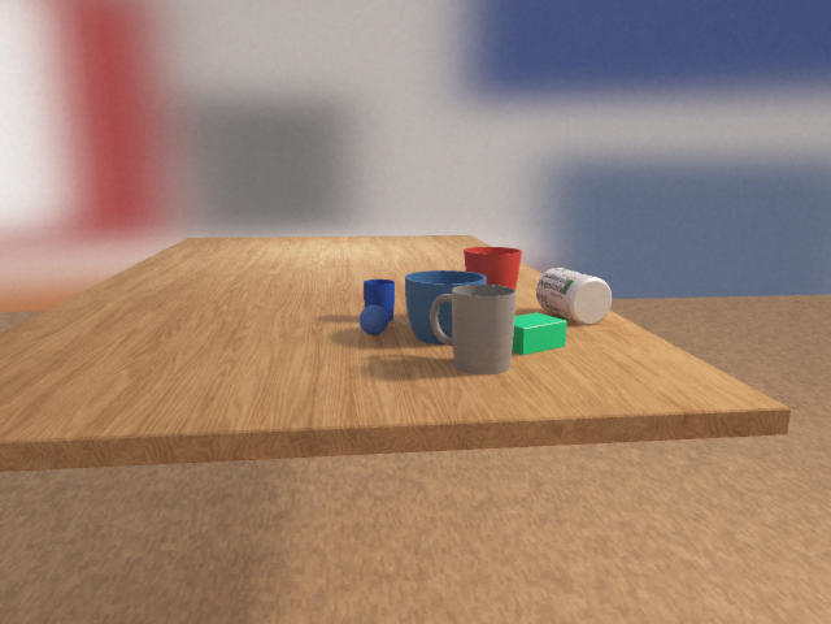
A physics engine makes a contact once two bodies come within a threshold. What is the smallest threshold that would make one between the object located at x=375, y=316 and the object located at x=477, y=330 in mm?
107
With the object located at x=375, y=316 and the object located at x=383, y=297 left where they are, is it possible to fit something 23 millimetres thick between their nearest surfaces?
yep
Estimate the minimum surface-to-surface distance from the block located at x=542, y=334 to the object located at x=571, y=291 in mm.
84
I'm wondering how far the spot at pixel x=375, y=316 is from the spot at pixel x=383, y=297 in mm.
89
